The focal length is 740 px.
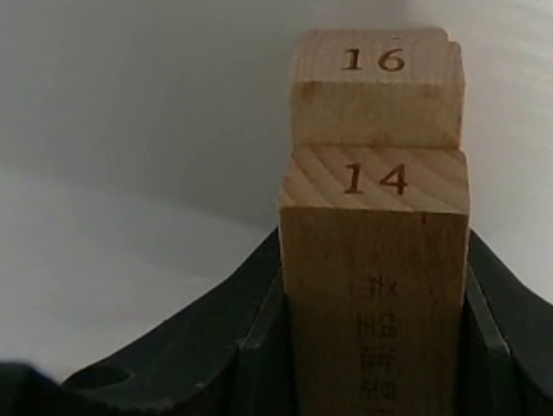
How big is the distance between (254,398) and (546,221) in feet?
0.28

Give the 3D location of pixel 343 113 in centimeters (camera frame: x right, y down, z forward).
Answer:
(1.0, -1.3, 10.5)

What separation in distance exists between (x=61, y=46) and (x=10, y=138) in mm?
24

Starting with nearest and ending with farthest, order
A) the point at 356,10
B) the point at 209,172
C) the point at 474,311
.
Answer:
the point at 474,311 → the point at 356,10 → the point at 209,172

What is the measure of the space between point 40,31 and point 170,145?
30 mm

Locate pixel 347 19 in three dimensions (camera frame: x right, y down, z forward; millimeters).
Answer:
(12, -32, 122)

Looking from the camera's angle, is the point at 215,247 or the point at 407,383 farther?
the point at 215,247

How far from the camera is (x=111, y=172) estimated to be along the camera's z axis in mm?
148

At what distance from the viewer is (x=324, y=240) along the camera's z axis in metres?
0.10

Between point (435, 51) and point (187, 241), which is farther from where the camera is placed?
point (187, 241)

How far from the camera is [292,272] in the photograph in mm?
105

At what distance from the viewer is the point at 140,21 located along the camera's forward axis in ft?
0.42

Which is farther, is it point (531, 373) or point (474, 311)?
point (474, 311)

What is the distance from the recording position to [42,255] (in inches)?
6.44

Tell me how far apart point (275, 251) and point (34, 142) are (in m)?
0.05

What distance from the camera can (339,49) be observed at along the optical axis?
11.0cm

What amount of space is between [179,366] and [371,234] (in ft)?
0.10

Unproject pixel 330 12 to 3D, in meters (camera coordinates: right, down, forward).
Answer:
(0.009, -0.033, 0.122)

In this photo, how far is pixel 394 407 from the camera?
0.381 ft

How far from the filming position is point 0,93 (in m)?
0.14

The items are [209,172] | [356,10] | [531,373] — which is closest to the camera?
[531,373]

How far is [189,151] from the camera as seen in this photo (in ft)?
0.47
